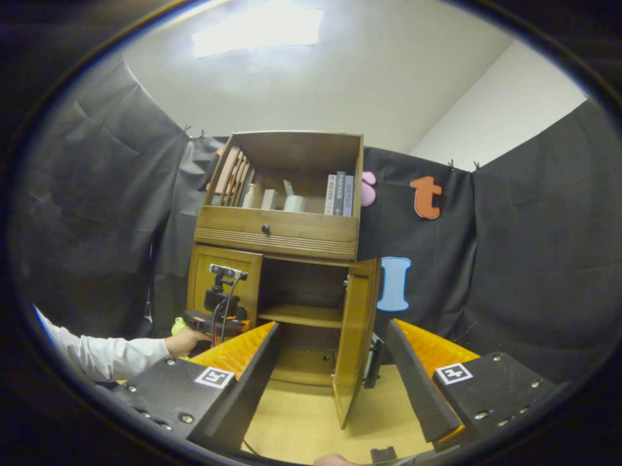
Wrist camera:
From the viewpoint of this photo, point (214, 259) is 644 millimeters away.
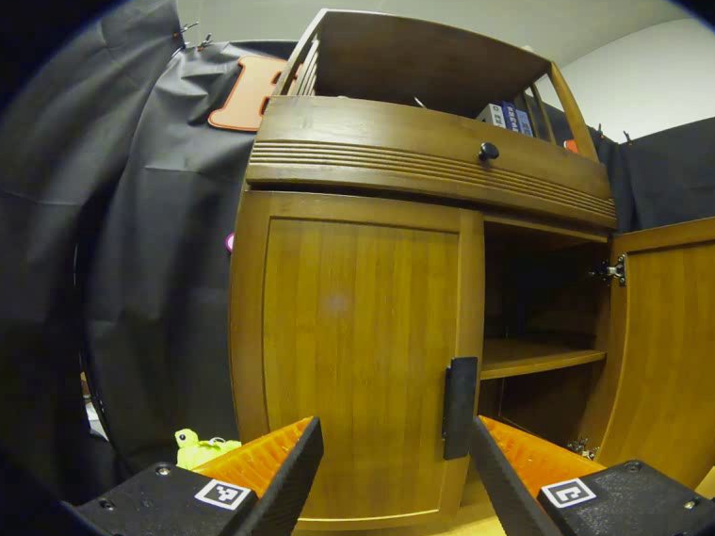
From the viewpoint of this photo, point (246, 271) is 276 millimeters away.
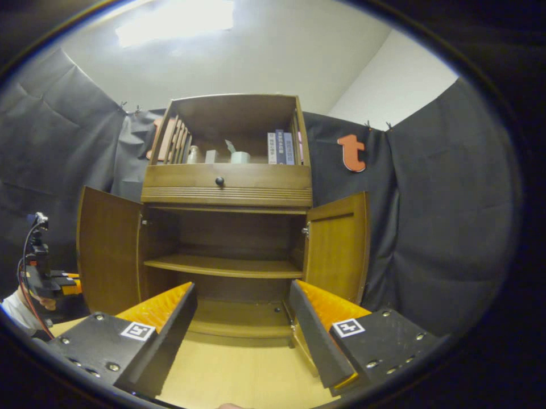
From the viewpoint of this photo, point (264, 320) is 691 millimeters away.
